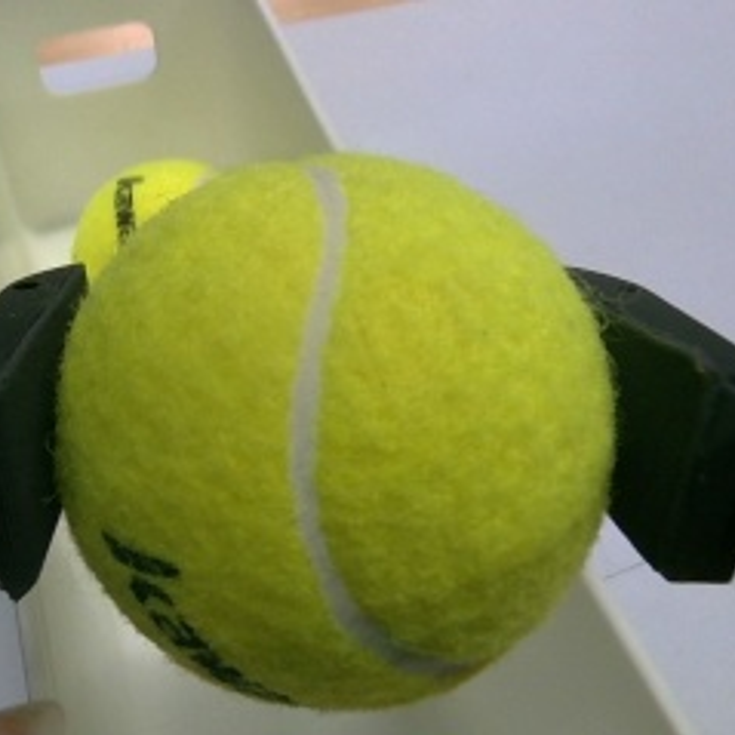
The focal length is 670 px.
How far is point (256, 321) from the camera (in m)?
0.067
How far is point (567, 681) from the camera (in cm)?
12.4
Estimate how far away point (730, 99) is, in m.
0.331
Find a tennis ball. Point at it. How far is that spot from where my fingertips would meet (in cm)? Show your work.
Where the fingertips would meet: at (302, 340), depth ≈ 10.8 cm
Tennis ball: at (152, 182), depth ≈ 20.1 cm
Forward = object depth − fingertip depth = 20.1 − 10.8 = 9.3 cm
Right of the fingertips ≈ -4.1 cm
Down from the fingertips ≈ -5.1 cm
Straight-line distance = √(forward² + right² + down²) = √(9.3² + (-4.1)² + (-5.1)²) = 11.4 cm
